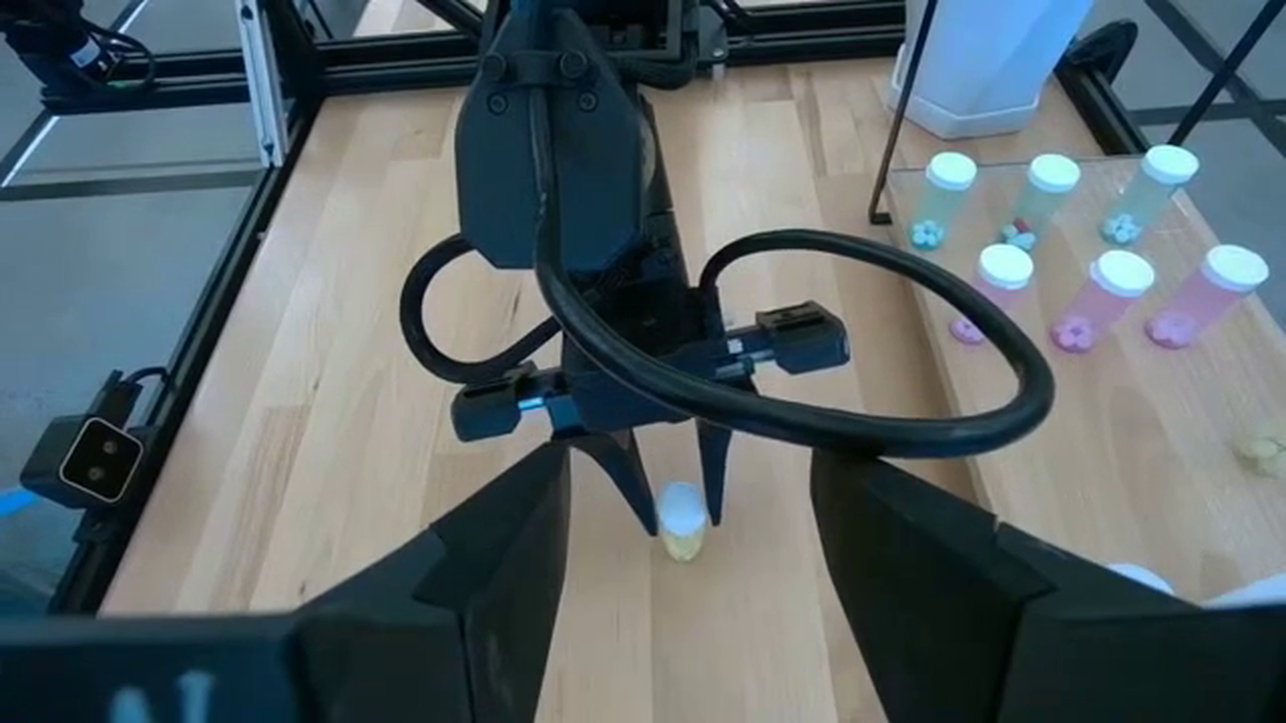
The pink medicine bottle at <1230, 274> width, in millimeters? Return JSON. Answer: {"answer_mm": 26}
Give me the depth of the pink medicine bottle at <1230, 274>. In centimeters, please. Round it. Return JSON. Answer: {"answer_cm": 33}
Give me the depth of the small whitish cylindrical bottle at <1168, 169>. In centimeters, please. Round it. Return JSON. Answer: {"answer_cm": 38}
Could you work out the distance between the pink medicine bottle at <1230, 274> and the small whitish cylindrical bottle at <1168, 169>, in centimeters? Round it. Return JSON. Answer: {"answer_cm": 8}
